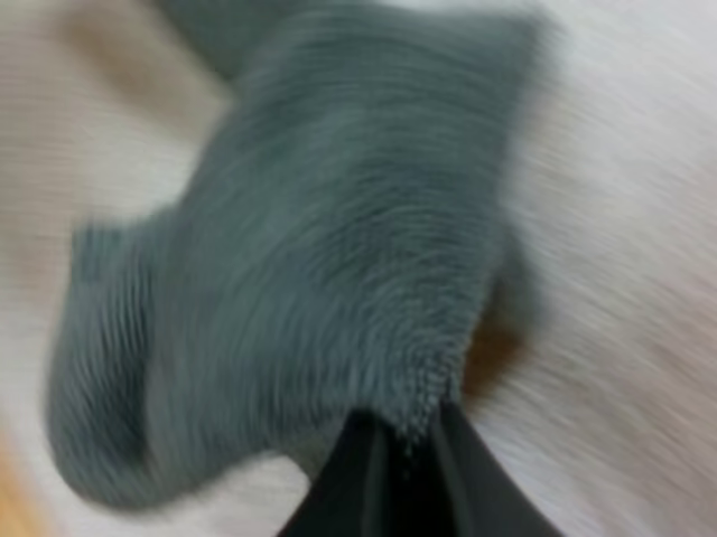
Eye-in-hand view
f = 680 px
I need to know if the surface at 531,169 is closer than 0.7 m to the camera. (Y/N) Y
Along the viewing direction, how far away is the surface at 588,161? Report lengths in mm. 312 mm
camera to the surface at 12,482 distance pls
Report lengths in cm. 34.5 cm
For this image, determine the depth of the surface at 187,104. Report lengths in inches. 14.0 in
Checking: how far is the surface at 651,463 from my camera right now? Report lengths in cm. 29.2 cm
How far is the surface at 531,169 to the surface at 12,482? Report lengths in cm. 29.8 cm
